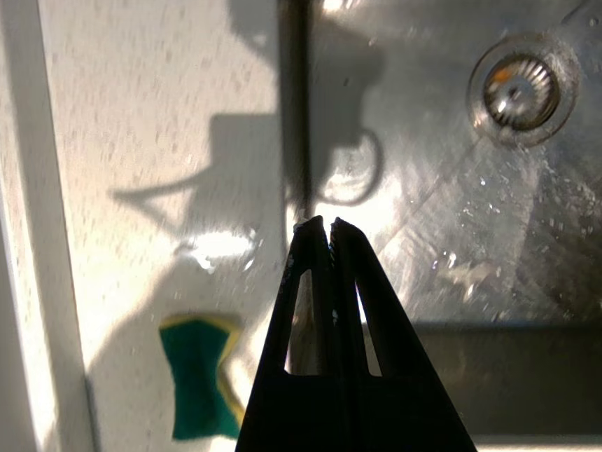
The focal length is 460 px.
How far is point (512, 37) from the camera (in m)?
0.502
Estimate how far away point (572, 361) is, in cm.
47.1
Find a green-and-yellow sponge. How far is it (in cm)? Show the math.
Position in the image: (197, 379)
Edges: (200, 313), (205, 437)
Apparent span = √((205 - 200)² + (437 - 313)²) = 124 px
Actual span ≈ 9.3 cm
Distance from the camera = focal length · actual span / apparent span = 460 · 9.3 / 124 = 34.5 cm
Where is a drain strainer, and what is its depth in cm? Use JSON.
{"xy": [521, 92], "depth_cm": 51.3}
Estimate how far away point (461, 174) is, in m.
0.530
